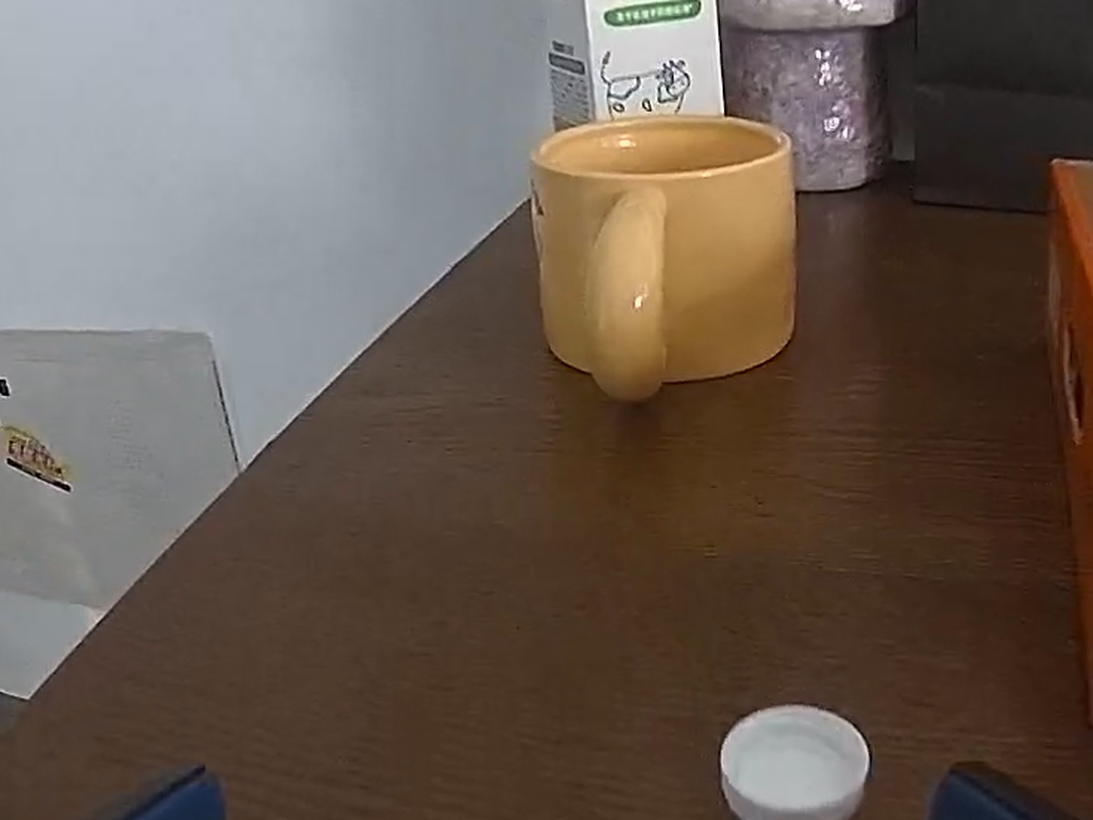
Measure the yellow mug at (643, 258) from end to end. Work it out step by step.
Actual size ≈ 9.0 cm
Opposite edges: (538, 266), (793, 247)
Apparent size = sqrt((793 - 538)^2 + (266 - 247)^2) = 256 px
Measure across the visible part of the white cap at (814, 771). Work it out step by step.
Actual size ≈ 2.9 cm
Opposite edges: (721, 771), (867, 771)
Apparent size = 867 - 721 = 146 px
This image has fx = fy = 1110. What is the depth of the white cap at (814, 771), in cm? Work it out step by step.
Depth = focal length * actual size / apparent size = 1110 * 2.9 / 146 = 22.0 cm
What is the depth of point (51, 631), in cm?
118.0
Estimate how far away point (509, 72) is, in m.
0.704
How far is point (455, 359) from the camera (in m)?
0.423
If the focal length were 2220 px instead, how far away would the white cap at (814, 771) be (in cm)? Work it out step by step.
Depth = focal length * actual size / apparent size = 2220 * 2.9 / 146 = 44.1 cm
